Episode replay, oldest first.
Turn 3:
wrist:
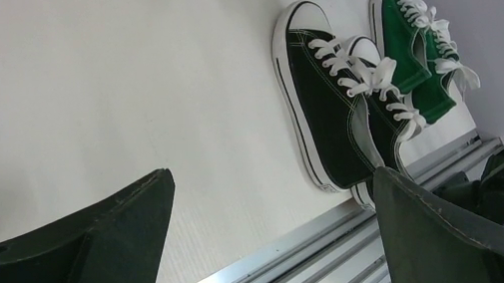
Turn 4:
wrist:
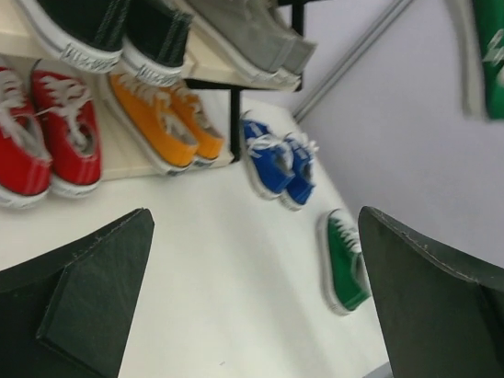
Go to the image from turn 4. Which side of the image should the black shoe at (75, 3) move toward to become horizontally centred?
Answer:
right
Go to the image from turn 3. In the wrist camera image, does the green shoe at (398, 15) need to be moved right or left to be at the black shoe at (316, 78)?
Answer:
left
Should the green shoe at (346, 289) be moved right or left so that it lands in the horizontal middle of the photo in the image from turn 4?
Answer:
left
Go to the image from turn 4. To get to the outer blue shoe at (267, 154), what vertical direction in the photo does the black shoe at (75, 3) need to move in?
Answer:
down
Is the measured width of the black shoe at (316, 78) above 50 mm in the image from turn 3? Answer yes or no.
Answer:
yes
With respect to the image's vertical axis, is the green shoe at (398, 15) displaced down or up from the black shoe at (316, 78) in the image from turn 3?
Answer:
up
